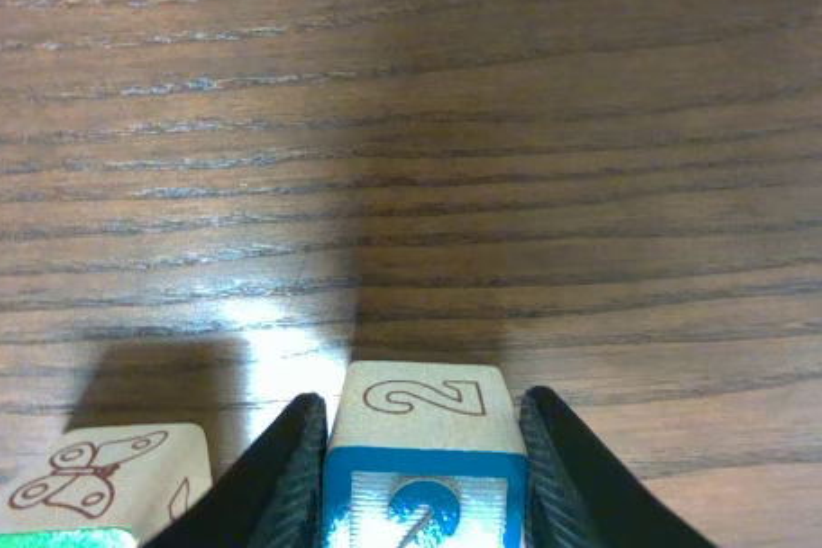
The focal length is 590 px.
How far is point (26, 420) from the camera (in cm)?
11.5
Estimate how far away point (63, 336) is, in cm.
11.2
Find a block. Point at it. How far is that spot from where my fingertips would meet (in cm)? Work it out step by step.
Where the fingertips would meet: at (413, 436), depth ≈ 9.5 cm
Block: at (426, 464), depth ≈ 7.7 cm
Forward = object depth − fingertip depth = 7.7 − 9.5 = -1.8 cm
Right of the fingertips ≈ 0.2 cm
Down from the fingertips ≈ -0.3 cm
Total distance = √(forward² + right² + down²) = √((-1.8)² + 0.2² + (-0.3)²) = 1.8 cm
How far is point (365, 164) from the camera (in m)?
0.11
